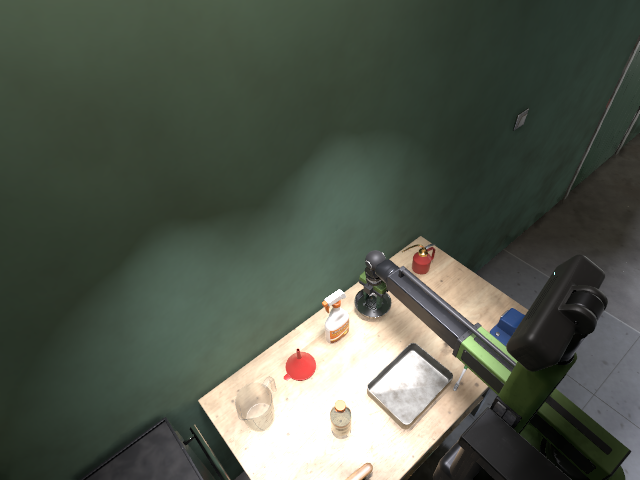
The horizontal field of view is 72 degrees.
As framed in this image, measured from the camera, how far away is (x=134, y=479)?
1349mm

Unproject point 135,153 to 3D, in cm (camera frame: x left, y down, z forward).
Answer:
(38.3, -17.9, 90.9)

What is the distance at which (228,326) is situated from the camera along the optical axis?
1.46 meters

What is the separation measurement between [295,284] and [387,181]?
508 mm

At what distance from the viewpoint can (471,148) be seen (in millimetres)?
1927

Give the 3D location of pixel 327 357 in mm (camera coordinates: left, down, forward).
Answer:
(-28, 446, 1663)

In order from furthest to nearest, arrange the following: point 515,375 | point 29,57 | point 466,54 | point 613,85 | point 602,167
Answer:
point 602,167, point 613,85, point 466,54, point 515,375, point 29,57

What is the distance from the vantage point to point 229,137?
1043mm

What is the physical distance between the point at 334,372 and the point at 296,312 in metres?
0.27

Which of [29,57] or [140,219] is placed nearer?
[29,57]

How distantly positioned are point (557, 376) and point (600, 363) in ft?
6.80

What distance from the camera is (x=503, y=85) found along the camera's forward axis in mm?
1803

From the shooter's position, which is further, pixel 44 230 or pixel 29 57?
pixel 44 230

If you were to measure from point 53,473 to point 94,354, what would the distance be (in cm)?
46.0

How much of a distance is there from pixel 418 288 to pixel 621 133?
126.62 inches

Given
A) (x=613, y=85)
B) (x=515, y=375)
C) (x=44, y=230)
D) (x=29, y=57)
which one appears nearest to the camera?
(x=29, y=57)

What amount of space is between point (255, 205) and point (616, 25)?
2.23m

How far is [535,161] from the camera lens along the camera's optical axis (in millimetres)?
2579

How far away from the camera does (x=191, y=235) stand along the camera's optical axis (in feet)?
3.72

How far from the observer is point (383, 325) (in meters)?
1.75

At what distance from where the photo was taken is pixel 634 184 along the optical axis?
11.699 ft

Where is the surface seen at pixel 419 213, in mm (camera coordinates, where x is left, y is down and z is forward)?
(-441, -117, 1941)

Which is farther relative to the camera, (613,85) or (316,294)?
(613,85)
